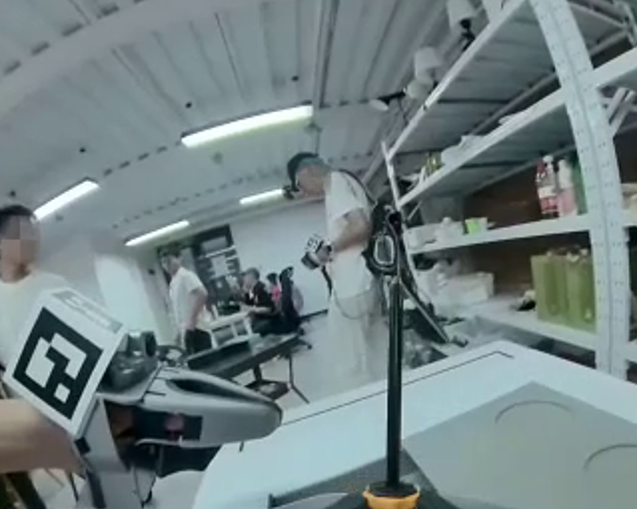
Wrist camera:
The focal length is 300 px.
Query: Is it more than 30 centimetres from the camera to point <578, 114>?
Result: yes
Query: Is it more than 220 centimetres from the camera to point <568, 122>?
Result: no
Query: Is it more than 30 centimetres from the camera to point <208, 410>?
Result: no
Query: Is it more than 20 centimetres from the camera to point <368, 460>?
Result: yes
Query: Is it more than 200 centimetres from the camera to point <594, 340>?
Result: no
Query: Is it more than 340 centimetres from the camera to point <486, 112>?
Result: no
